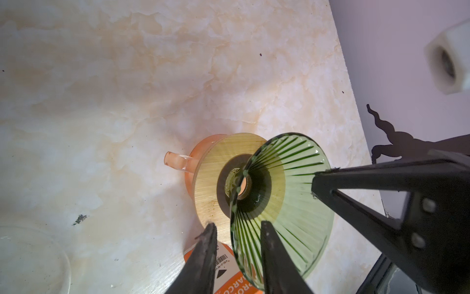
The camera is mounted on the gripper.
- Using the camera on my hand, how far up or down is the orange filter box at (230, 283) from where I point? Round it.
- 10 centimetres down.
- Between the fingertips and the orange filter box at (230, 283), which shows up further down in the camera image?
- The orange filter box at (230, 283).
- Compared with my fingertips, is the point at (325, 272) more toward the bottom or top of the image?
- Bottom.
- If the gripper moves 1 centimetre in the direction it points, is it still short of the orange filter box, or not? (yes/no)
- Yes.
